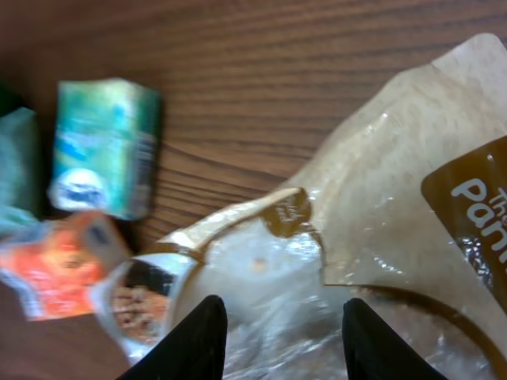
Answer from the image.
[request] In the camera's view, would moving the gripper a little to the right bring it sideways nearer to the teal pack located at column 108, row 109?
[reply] no
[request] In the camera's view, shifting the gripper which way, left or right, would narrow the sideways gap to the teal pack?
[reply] left
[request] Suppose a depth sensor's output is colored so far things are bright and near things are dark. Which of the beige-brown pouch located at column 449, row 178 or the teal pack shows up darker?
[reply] the beige-brown pouch
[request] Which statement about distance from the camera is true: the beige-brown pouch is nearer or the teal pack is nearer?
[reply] the beige-brown pouch is nearer
